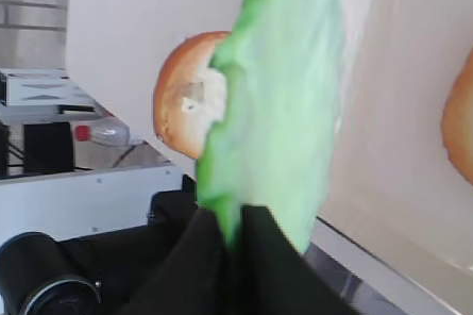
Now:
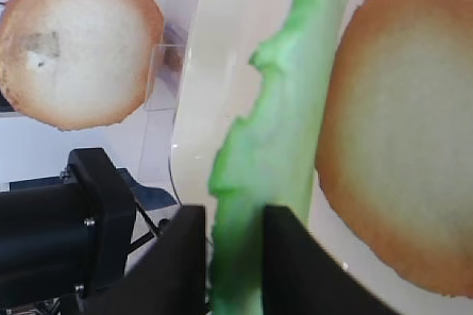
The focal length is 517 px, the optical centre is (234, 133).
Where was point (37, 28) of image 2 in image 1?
[191, 78]
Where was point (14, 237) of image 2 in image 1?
[126, 268]
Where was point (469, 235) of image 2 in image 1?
out of view
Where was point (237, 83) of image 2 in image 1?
[351, 110]
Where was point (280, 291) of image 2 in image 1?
on the gripper
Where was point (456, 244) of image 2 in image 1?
out of view
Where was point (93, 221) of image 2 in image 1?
hidden
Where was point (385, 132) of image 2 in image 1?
out of view
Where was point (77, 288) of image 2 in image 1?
out of view
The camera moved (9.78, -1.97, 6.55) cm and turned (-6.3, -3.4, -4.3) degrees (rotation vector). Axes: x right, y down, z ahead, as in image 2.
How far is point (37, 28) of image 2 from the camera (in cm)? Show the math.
In image 1: (191, 78)
Lens distortion: small
Without the rotation = (191, 78) rotated by (6.3, 3.4, 4.3) degrees = (228, 18)
Parallax in x = 228 − 37 = 191 px
Pixels from centre = 228 − 234 = -6 px
Depth = (focal length × move right − pixels from centre × move ahead) / parallax = (517 × 9.78 − (-6) × 6.55) / 191 = (5056.26 − (-39.3)) / 191 = 5095.56 / 191 = 26.7 cm
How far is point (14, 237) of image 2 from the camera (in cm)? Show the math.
In image 1: (126, 268)
Lens distortion: small
Without the rotation = (126, 268) rotated by (6.3, 3.4, 4.3) degrees = (152, 201)
Parallax in x = 152 − 14 = 138 px
Pixels from centre = 152 − 234 = -82 px
Depth = (focal length × move right − pixels from centre × move ahead) / parallax = (517 × 9.78 − (-82) × 6.55) / 138 = (5056.26 − (-537.1)) / 138 = 5593.36 / 138 = 40.5 cm
